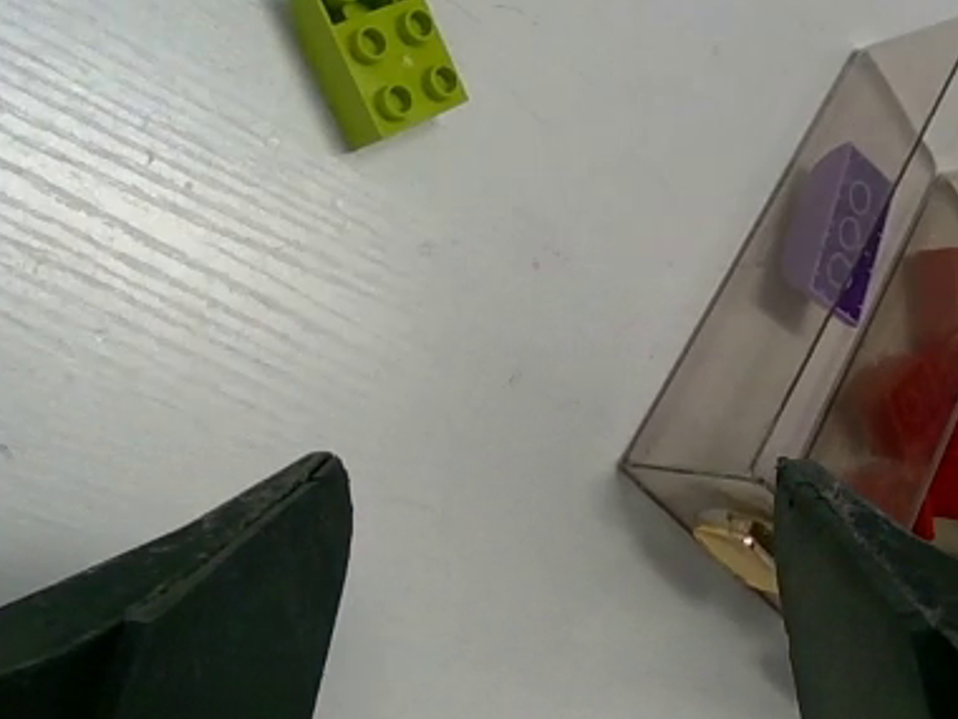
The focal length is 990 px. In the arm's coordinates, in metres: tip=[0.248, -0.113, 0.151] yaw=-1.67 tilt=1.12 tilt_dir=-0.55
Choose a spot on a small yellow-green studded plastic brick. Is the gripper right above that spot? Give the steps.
Small yellow-green studded plastic brick: pixel (369, 36)
Going straight down, the gripper lands at: (215, 455)
Error right in the picture ~ 0.029 m
Error up in the picture ~ 0.111 m
Picture right, in the arm's axes = (cos(yaw), sin(yaw)) = (cos(-1.67), sin(-1.67)) = (-0.099, -0.995)
Picture up, in the arm's axes = (-sin(yaw), cos(yaw)) = (0.995, -0.099)
Move = error right * picture right + error up * picture up = 0.029 * (-0.099, -0.995) + 0.111 * (0.995, -0.099) = (0.108, -0.040) m
Goal = tip + move = (0.248, -0.113) + (0.108, -0.040) = (0.356, -0.153) m
Distance to move = sqrt(0.108**2 + (-0.040)**2) = 0.115 m
Lined up (within 0.02 m)? 0.115 >= 0.02, so no
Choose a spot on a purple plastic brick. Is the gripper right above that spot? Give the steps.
Purple plastic brick: pixel (833, 238)
Going straight down, the gripper lands at: (215, 455)
Error right in the picture ~ 0.218 m
Error up in the picture ~ 0.079 m
Picture right, in the arm's axes = (cos(yaw), sin(yaw)) = (cos(-1.67), sin(-1.67)) = (-0.099, -0.995)
Picture up, in the arm's axes = (-sin(yaw), cos(yaw)) = (0.995, -0.099)
Move = error right * picture right + error up * picture up = 0.218 * (-0.099, -0.995) + 0.079 * (0.995, -0.099) = (0.057, -0.225) m
Goal = tip + move = (0.248, -0.113) + (0.057, -0.225) = (0.305, -0.338) m
Distance to move = sqrt(0.057**2 + (-0.225)**2) = 0.232 m
Lined up (within 0.02 m)? 0.232 >= 0.02, so no
